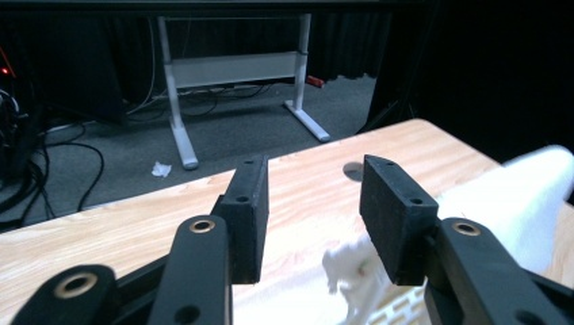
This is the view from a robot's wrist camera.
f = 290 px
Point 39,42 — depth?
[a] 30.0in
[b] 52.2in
[b]

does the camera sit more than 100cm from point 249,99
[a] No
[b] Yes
[b]

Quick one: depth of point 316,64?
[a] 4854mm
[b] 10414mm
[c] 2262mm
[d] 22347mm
[c]

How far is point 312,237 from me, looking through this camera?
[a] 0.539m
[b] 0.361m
[b]

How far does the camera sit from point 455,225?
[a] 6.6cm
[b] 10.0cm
[a]

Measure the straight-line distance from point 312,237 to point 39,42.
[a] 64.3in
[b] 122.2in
[a]

